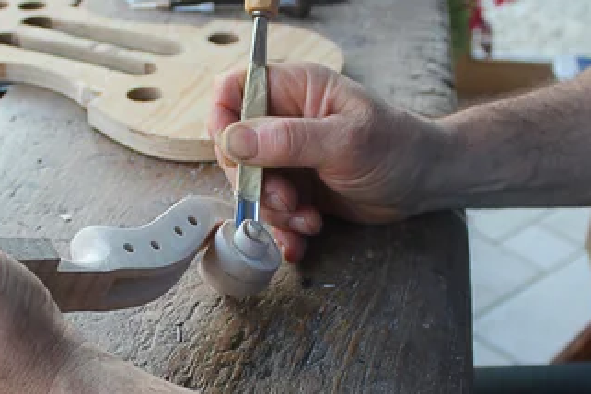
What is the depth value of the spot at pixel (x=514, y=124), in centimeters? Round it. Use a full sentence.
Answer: The distance from the camera to the spot at pixel (x=514, y=124) is 69 cm.
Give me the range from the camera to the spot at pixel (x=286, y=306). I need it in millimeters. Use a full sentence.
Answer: From the lens, the spot at pixel (x=286, y=306) is about 607 mm away.
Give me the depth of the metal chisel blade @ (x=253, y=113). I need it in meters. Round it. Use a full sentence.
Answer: The metal chisel blade @ (x=253, y=113) sits 0.65 m from the camera.
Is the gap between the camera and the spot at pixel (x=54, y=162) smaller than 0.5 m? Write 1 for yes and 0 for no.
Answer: 0
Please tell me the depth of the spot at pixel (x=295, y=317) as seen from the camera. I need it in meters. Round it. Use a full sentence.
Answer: The estimated depth of the spot at pixel (x=295, y=317) from the camera is 0.60 m.
